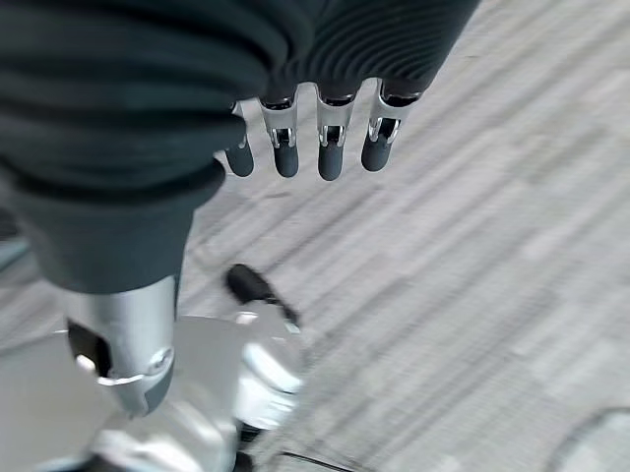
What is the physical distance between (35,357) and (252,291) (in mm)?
361

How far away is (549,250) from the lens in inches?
23.79

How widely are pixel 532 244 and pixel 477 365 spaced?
25.8 cm

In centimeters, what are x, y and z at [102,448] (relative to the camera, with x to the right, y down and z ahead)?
(-13.3, 13.4, 20.7)

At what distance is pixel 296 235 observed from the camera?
24.27 inches

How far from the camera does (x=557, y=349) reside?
0.586 meters

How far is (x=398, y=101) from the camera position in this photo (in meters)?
0.117

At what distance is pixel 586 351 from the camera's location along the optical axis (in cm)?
58.4

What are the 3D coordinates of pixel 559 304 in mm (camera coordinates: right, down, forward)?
(499, 106, 594)

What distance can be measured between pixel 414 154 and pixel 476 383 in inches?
18.04

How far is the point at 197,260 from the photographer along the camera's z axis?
0.611 m

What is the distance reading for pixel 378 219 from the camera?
2.030 ft

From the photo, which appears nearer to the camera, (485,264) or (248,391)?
(248,391)

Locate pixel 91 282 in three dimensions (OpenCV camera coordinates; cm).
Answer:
(-4.1, 0.6, 6.1)

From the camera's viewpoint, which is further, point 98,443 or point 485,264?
point 485,264

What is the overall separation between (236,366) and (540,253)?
626 mm

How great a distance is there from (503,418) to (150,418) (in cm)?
63.5

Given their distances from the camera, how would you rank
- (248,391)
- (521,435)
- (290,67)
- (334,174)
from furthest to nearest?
(521,435) → (248,391) → (334,174) → (290,67)

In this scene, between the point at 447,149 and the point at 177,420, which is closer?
the point at 177,420

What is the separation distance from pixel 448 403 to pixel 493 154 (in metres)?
0.495

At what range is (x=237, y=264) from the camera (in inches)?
23.62

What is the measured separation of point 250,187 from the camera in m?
0.628

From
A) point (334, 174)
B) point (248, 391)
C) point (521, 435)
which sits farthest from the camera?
point (521, 435)
